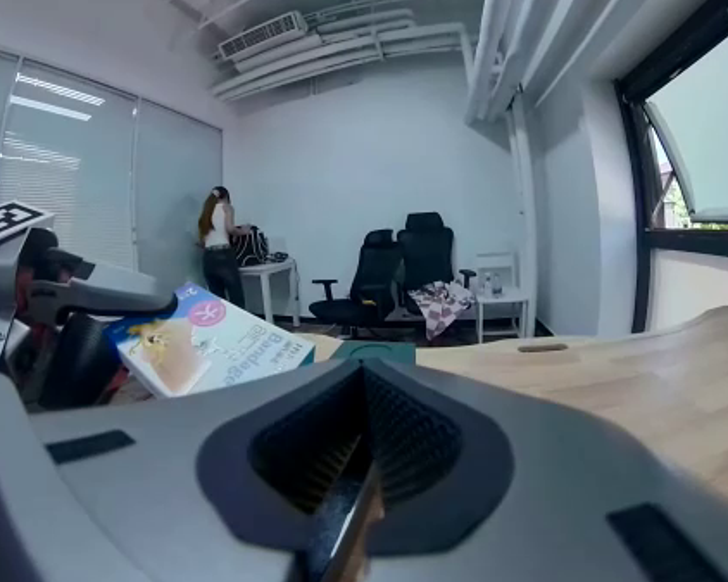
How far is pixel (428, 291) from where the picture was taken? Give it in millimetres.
2220 millimetres
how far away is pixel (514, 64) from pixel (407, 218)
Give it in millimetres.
1528 millimetres
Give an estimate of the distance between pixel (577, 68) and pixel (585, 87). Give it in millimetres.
127 millimetres
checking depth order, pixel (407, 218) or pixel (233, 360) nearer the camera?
Pixel (233, 360)
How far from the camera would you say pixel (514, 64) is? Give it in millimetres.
1071 millimetres
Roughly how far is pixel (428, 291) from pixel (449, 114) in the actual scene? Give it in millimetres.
1747 millimetres
